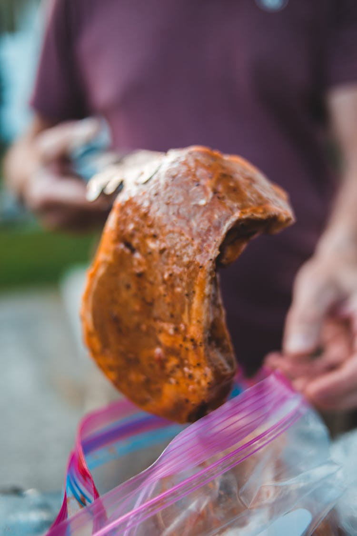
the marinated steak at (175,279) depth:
39.2 cm
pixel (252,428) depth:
40.1 cm
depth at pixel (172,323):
40.3 cm
